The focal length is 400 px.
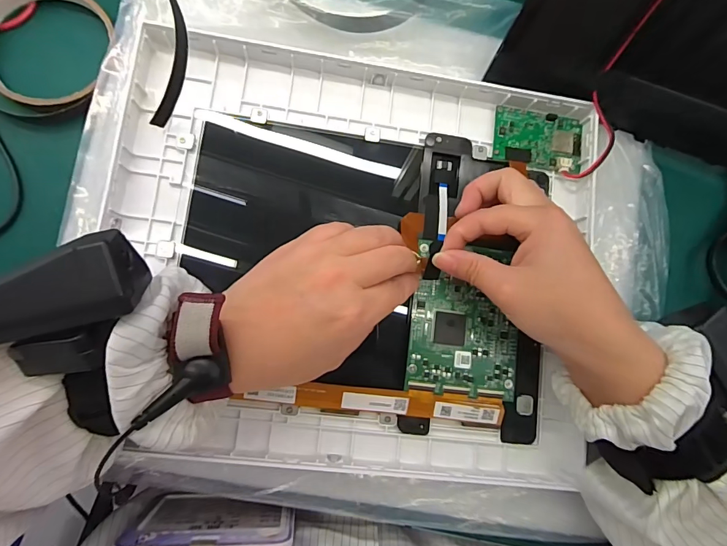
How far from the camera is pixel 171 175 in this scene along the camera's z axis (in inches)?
10.05

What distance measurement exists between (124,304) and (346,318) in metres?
0.09

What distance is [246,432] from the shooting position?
0.24 m

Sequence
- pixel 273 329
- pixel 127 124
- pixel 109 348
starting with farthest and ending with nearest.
pixel 127 124
pixel 273 329
pixel 109 348

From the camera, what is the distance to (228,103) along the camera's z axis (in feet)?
0.87

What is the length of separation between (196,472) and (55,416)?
3.55 inches

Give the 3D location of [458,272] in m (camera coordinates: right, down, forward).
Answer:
(0.055, -0.001, 0.234)

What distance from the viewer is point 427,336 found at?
0.25 meters

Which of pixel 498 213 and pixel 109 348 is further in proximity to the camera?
pixel 498 213

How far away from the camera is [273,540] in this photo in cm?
23.3

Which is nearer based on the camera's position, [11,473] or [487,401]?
[11,473]

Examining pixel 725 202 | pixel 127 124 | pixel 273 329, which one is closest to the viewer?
pixel 273 329

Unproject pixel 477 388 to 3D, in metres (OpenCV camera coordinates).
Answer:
(0.071, 0.072, 0.251)

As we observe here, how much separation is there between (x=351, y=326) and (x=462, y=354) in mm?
92

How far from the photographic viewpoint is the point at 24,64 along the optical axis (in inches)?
10.85

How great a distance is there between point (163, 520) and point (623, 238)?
1.190ft

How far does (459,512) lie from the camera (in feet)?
0.82

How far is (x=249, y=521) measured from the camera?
25.7cm

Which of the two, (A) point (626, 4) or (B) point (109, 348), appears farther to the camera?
(A) point (626, 4)

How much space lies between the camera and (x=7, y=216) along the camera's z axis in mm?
252

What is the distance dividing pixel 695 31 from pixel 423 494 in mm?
319

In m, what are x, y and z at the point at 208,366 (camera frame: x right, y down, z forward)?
(-0.071, 0.043, 0.184)

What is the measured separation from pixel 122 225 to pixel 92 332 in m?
0.11
